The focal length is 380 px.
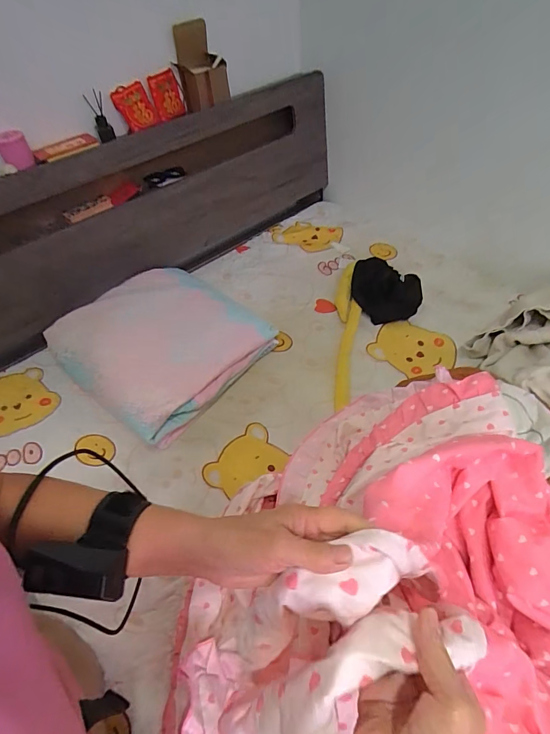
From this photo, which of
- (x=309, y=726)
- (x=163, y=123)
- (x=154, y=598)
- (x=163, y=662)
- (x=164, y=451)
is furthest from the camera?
(x=163, y=123)

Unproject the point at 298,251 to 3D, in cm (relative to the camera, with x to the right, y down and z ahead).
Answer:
(8.9, -43.9, 145.7)

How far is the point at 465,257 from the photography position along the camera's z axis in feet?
4.298

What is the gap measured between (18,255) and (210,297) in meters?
0.546

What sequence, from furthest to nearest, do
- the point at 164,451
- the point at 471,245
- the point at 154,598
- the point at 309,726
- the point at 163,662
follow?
the point at 471,245
the point at 164,451
the point at 154,598
the point at 163,662
the point at 309,726

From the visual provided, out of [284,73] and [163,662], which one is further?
[284,73]

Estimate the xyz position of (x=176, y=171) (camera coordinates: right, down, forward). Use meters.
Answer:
(-0.314, -0.627, 1.225)

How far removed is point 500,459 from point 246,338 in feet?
2.236

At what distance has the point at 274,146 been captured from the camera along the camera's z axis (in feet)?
4.737

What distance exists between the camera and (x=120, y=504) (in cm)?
31.5

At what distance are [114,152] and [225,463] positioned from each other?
0.939 m

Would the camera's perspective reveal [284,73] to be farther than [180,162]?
Yes

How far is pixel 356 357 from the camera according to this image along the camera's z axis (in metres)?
1.144

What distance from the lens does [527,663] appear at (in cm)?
47.5

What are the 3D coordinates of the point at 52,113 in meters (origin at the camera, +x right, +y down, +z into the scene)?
(-0.626, -0.714, 1.079)

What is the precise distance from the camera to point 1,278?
109.6 centimetres

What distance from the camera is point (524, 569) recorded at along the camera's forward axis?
53.9 cm

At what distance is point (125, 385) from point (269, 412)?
371 millimetres

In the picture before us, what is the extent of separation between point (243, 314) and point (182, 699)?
2.814 feet

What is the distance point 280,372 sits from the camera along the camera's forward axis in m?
1.139

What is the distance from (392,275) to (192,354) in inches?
27.57

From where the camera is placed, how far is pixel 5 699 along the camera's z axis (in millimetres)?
191

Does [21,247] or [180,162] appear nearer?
[21,247]
